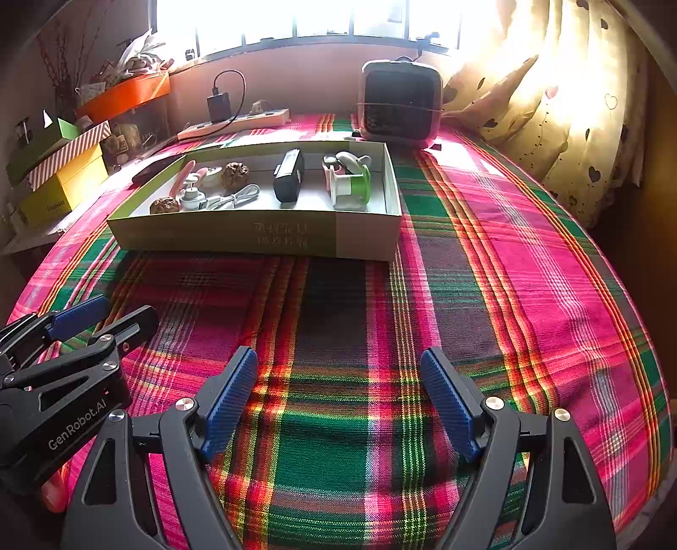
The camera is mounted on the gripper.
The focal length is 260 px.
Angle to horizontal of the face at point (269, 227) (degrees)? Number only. 89
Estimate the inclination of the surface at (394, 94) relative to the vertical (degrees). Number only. 8
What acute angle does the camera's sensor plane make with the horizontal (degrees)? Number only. 44
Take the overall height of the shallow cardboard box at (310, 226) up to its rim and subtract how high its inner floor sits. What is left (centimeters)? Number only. 3.5
